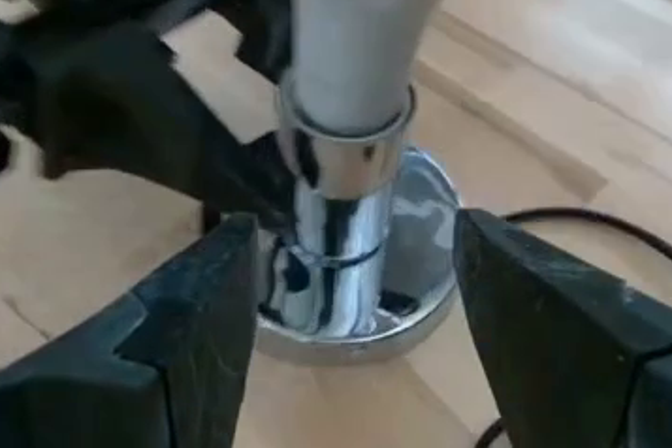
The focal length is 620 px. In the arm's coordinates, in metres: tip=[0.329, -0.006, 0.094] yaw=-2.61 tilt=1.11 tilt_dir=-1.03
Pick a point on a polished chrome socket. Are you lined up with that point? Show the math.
Polished chrome socket: pixel (339, 253)
Spot straight below the gripper: (353, 442)
Offset right in the picture ≈ -0.003 m
Offset up in the picture ≈ 0.044 m
Picture right, in the arm's axes = (cos(yaw), sin(yaw)) = (cos(-2.61), sin(-2.61)) = (-0.862, -0.507)
Picture up, in the arm's axes = (-sin(yaw), cos(yaw)) = (0.507, -0.862)
Move = offset right · picture right + offset up · picture up = -0.003 · (-0.862, -0.507) + 0.044 · (0.507, -0.862) = (0.025, -0.036) m
New position = tip + move = (0.329, -0.006) + (0.025, -0.036) = (0.354, -0.042) m
Distance to move = √(0.025² + (-0.036)²) = 0.044 m
Lined up (within 0.02 m)? 0.044 ≥ 0.02, so no
